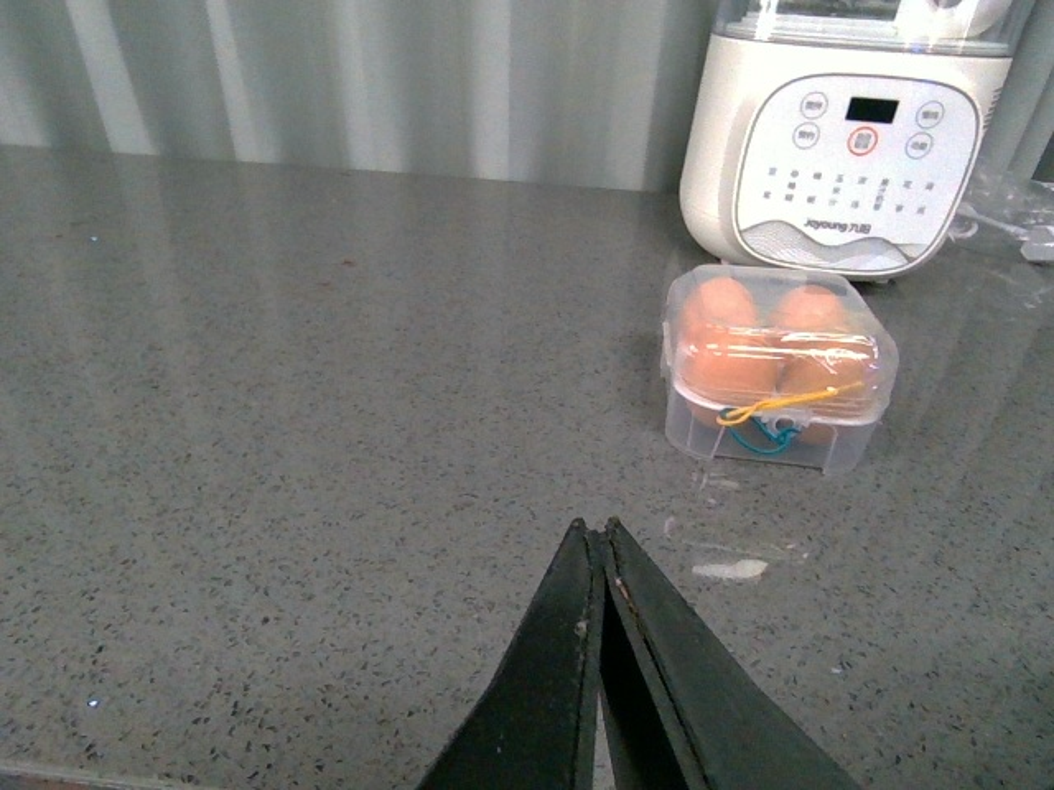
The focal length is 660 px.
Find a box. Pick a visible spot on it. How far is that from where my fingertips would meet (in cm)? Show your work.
Where the fingertips would meet: at (583, 543), depth ≈ 10.2 cm
Box: at (781, 366), depth ≈ 29.6 cm
Ahead = object depth - fingertip depth = 29.6 - 10.2 = 19.4 cm
Right of the fingertips ≈ 10.6 cm
Down from the fingertips ≈ -3.9 cm
Total distance = √(ahead² + right² + down²) = √(19.4² + 10.6² + (-3.9)²) = 22.4 cm
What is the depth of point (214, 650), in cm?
21.9
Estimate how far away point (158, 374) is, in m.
0.365
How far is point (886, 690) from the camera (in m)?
0.218
